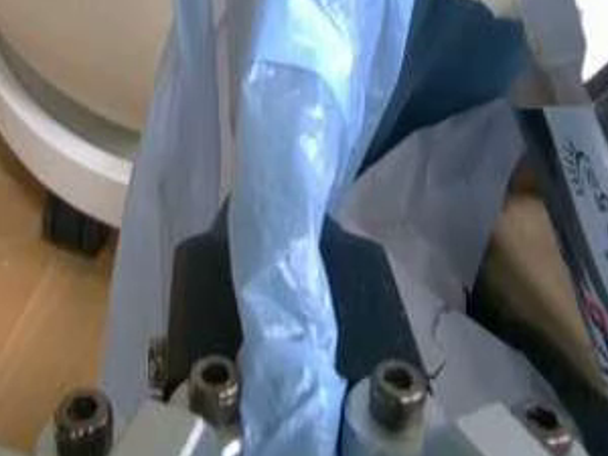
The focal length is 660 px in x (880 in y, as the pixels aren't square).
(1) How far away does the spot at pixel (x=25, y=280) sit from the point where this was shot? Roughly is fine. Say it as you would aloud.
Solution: Fifty-two centimetres.
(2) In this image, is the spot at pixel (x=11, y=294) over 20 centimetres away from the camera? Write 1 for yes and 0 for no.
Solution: 1
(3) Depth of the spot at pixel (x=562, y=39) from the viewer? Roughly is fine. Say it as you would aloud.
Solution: Thirteen centimetres.
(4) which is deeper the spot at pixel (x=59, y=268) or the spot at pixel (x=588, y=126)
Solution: The spot at pixel (x=59, y=268).
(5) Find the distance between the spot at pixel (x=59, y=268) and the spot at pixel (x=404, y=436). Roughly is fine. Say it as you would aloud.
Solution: Forty-nine centimetres.
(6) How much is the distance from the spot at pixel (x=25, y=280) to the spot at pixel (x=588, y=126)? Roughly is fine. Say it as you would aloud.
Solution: Forty-nine centimetres.
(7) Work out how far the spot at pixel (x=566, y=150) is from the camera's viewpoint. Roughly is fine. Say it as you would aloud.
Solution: Fourteen centimetres.
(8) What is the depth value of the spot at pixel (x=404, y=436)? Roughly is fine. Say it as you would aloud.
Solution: Nine centimetres.
